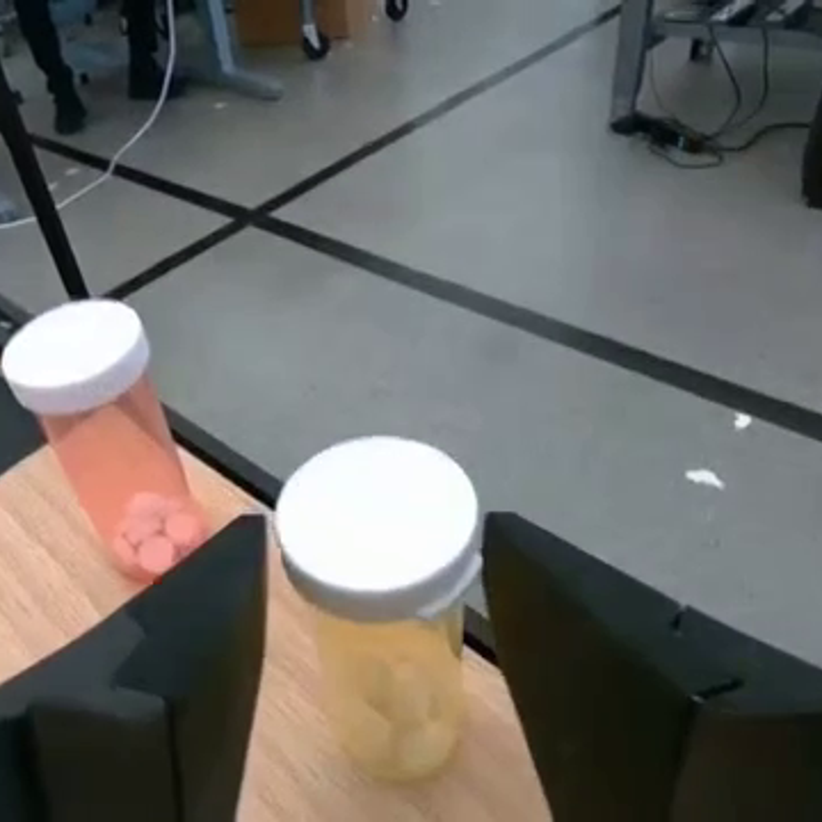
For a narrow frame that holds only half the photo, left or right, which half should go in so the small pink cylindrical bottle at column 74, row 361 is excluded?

right

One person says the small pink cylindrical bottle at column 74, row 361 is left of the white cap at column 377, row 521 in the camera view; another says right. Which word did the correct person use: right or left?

left

